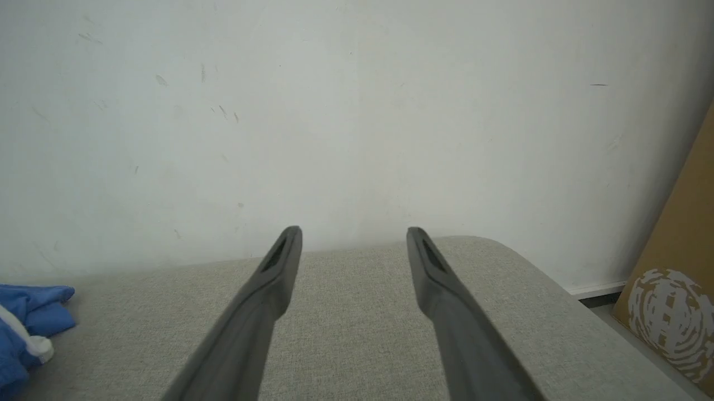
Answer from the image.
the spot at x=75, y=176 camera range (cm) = 42.9
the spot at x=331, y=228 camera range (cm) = 53.5
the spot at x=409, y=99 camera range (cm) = 45.6
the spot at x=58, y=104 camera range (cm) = 38.2
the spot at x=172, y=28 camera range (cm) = 36.7
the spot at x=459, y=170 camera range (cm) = 52.2
